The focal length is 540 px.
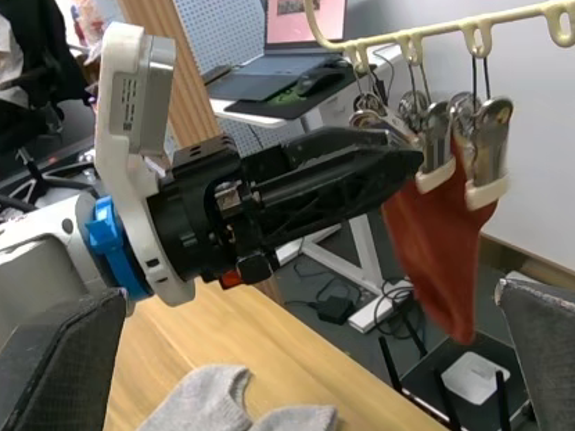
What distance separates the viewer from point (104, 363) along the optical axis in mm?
91

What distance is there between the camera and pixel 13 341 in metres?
0.07

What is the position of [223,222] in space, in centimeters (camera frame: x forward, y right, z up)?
(23.5, -2.8, -0.3)

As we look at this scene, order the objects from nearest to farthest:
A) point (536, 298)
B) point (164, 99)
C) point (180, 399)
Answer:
point (536, 298)
point (164, 99)
point (180, 399)

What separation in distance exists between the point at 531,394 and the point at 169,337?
45.6 centimetres

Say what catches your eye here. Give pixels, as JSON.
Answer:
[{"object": "rust sock", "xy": [437, 247]}]

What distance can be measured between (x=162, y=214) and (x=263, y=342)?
265 mm

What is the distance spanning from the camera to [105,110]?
20.6 centimetres

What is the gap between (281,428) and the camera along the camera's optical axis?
0.37 m

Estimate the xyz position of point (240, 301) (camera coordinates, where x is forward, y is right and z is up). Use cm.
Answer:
(53.4, -4.7, -8.6)

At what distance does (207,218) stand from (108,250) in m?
0.05

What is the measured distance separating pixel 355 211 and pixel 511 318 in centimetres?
14.1

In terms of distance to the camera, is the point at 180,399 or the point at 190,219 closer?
the point at 190,219

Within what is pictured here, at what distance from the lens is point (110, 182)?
0.22 metres

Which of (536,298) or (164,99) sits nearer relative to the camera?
(536,298)

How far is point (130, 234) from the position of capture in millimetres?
231

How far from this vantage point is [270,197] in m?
0.23

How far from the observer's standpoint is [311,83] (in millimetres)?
1122
